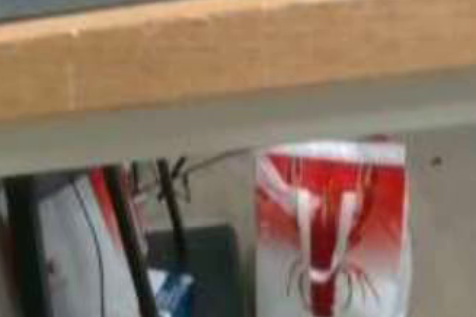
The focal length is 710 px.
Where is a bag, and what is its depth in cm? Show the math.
Position in the image: (332, 199)
Edges: (256, 242), (408, 242)
Size in the image = 408 - 256 = 152 px
True size ≈ 28.9 cm
Distance = focal length * true size / size in the image = 710 * 28.9 / 152 = 135.0 cm
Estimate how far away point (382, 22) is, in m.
0.247
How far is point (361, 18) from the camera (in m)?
0.247
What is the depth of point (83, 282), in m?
1.243
